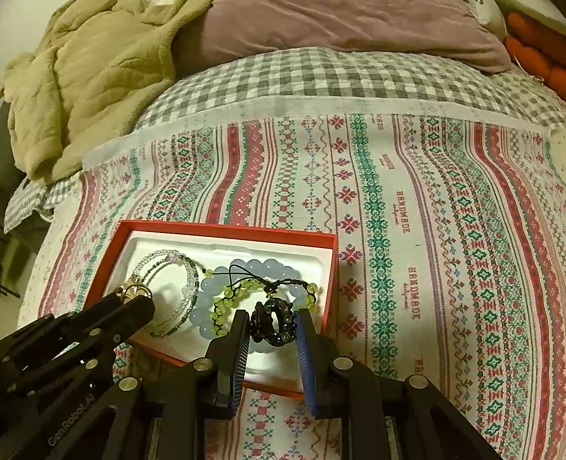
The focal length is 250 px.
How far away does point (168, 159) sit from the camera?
0.304 m

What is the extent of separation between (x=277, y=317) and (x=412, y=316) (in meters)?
0.109

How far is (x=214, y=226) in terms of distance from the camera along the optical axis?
0.164m

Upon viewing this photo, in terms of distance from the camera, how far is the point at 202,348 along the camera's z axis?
0.442 feet

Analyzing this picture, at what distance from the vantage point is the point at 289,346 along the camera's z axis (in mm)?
128

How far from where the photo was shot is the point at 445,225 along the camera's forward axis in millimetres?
185

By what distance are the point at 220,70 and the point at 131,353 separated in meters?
0.457

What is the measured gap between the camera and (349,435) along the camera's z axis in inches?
1.70

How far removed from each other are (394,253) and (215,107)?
0.921ft

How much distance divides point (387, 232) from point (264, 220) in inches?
4.23

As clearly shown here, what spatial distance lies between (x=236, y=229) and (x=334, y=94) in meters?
0.234

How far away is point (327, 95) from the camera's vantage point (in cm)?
28.3

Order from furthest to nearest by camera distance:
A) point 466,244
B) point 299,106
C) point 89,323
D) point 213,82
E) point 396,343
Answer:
point 213,82, point 299,106, point 466,244, point 396,343, point 89,323

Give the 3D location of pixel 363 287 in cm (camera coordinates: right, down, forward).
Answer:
(6.1, 4.2, 17.9)

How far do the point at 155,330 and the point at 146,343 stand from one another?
0.012 metres

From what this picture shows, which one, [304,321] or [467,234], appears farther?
[467,234]

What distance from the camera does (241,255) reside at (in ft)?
0.546

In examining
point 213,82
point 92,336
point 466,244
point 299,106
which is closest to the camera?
point 92,336

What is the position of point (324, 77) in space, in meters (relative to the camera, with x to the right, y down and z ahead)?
(0.059, -0.212, 0.296)

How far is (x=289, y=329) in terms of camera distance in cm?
11.1

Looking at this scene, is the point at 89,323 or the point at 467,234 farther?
the point at 467,234

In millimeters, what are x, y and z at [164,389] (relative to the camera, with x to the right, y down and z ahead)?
(-37, 49, 60)

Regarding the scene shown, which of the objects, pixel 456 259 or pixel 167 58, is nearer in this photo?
pixel 456 259
